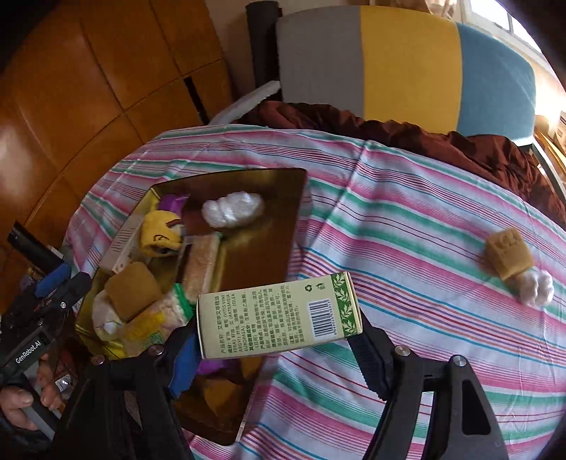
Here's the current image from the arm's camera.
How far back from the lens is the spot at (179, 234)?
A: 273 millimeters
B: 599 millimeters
A
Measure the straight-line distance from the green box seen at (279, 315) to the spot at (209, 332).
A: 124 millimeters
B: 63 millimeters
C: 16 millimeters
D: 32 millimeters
D
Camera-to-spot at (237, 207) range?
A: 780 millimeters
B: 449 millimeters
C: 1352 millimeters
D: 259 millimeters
D
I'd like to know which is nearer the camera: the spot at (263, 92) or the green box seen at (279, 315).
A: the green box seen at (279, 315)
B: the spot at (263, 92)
A
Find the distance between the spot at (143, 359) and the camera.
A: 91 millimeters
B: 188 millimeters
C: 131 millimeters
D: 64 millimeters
D
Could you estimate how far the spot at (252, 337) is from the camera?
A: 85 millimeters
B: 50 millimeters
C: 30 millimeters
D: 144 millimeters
A
